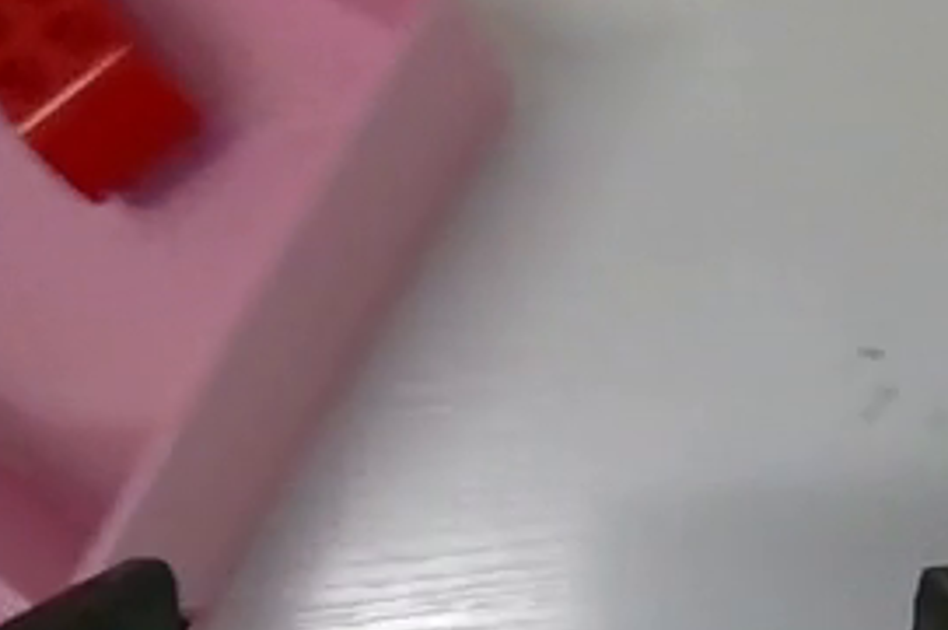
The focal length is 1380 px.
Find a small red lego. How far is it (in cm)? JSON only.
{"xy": [40, 29], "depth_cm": 30.4}
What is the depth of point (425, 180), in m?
0.303
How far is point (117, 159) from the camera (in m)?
0.319
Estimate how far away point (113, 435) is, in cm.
33.1
